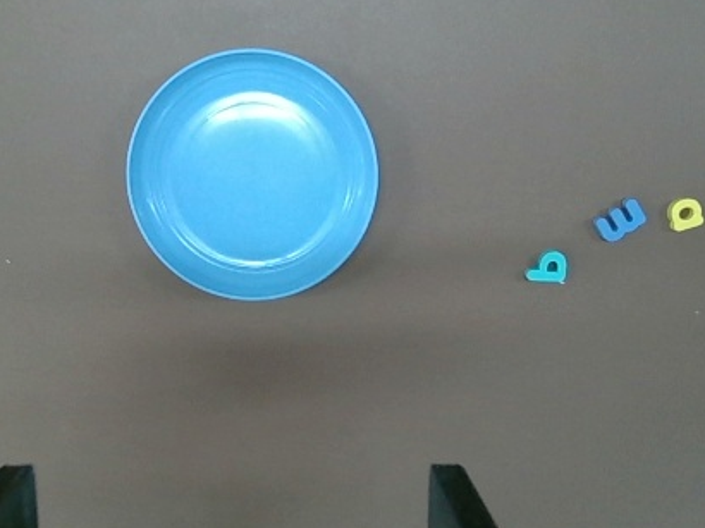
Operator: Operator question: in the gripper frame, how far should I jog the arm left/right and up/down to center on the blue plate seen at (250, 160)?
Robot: Left 1.2 centimeters, up 8.3 centimeters
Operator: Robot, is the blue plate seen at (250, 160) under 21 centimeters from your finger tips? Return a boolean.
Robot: False
